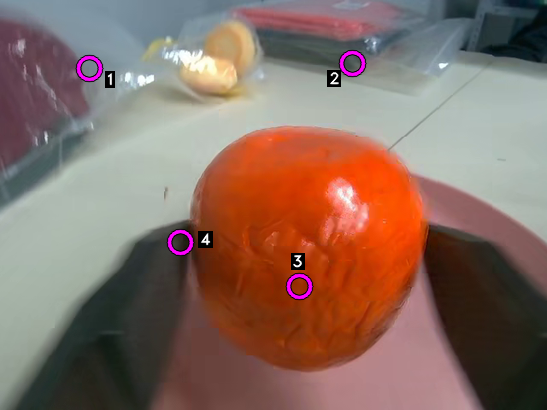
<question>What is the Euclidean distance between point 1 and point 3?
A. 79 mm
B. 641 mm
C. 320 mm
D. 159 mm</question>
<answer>C. 320 mm</answer>
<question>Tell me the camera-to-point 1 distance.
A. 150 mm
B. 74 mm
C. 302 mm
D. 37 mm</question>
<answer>C. 302 mm</answer>
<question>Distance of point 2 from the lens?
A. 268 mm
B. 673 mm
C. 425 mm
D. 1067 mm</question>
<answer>C. 425 mm</answer>
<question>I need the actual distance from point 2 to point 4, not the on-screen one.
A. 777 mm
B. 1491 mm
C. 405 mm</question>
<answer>C. 405 mm</answer>
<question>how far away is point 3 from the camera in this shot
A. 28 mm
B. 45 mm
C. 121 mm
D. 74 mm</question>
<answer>D. 74 mm</answer>
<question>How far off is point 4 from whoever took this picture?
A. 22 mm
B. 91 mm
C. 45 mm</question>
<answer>B. 91 mm</answer>
